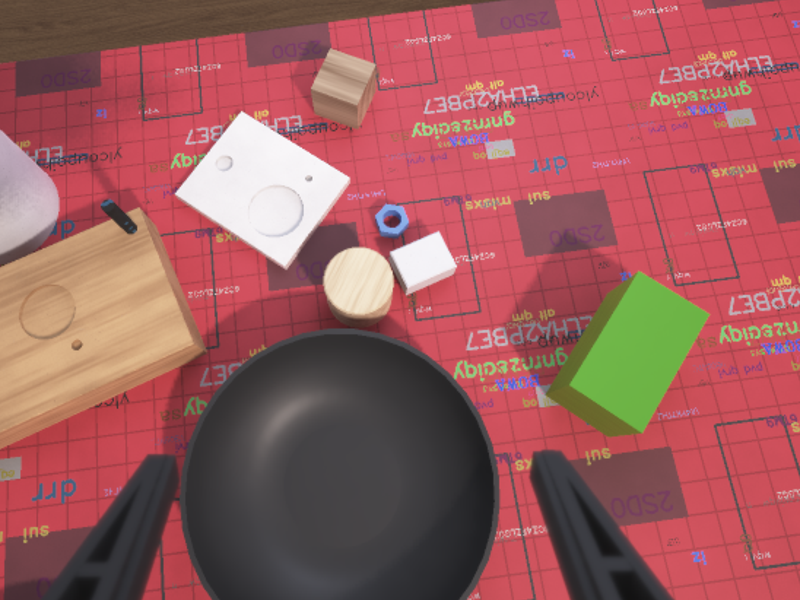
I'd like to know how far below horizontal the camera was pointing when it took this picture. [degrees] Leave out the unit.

76

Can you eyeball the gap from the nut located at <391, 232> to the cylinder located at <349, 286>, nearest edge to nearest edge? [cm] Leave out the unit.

2

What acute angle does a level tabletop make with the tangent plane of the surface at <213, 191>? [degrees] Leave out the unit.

0

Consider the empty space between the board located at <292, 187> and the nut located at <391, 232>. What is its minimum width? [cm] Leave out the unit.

3

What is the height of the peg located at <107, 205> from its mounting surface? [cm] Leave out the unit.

4

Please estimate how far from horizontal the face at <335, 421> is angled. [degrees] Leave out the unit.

2

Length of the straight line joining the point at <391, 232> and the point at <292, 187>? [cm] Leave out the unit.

7

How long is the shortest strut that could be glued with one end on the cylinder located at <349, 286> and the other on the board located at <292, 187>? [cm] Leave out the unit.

3

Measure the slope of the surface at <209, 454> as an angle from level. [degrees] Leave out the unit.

57

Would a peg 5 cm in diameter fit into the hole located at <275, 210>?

Nope

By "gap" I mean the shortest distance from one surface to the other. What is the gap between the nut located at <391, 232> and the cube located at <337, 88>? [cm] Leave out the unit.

6

